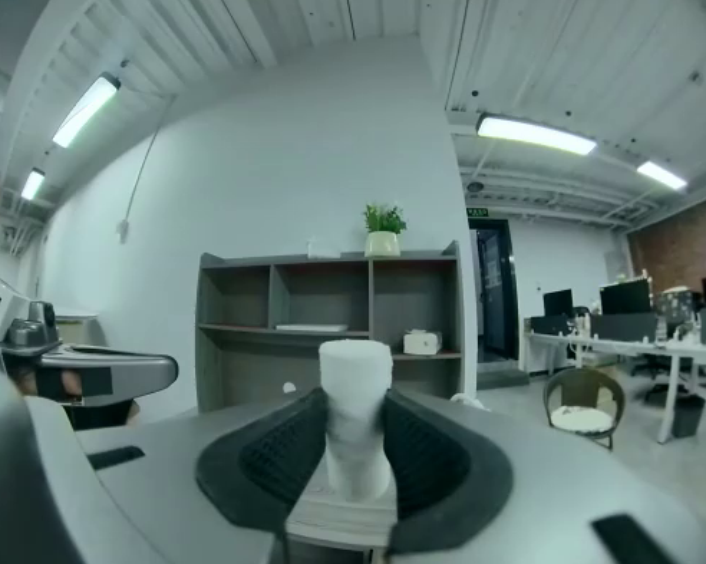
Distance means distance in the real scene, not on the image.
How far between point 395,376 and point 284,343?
391mm

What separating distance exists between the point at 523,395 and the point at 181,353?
332.7 cm

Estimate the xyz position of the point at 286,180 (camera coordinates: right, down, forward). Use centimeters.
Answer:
(-27.2, -41.7, 82.0)

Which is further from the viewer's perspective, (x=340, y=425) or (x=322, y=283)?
(x=322, y=283)

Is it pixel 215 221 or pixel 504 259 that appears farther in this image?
pixel 504 259

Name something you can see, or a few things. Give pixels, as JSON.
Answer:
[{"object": "chair", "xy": [583, 403]}, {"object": "desk", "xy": [339, 517]}]

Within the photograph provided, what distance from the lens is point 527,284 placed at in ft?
9.036

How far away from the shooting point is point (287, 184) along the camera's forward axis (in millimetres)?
815

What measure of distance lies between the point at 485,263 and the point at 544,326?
1.531 meters

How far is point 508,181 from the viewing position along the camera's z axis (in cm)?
214.1

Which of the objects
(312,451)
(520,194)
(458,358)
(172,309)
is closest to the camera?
(312,451)

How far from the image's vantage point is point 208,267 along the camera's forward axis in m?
0.683

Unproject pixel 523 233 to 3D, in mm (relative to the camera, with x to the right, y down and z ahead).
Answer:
(2694, -791, 2878)

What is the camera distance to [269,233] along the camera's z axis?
793 mm

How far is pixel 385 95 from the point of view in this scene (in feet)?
2.750

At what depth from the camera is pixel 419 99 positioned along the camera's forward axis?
32.10 inches

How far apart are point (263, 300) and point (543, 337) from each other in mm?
3266

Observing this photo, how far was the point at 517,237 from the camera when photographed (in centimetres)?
288.7
